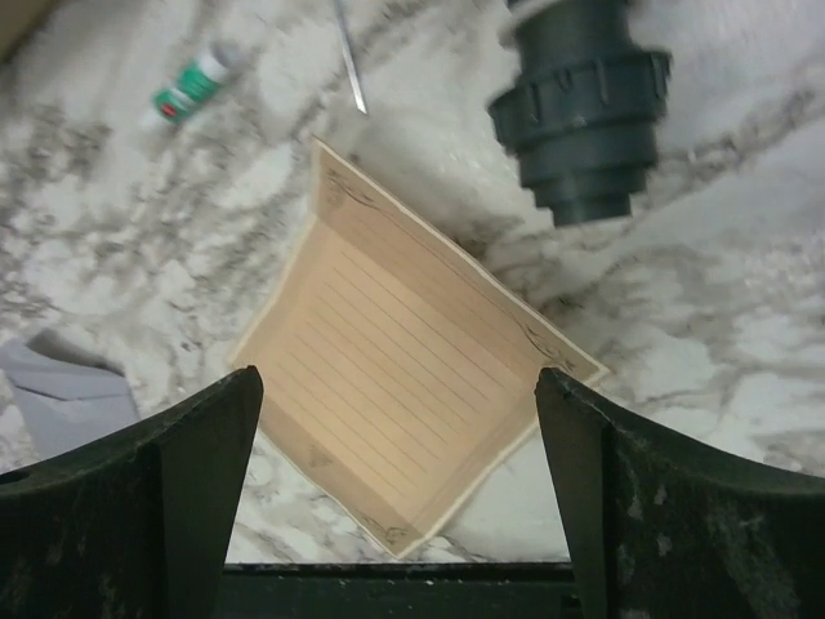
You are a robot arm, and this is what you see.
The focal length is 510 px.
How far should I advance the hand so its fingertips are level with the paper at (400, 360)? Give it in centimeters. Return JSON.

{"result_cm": 10.2}

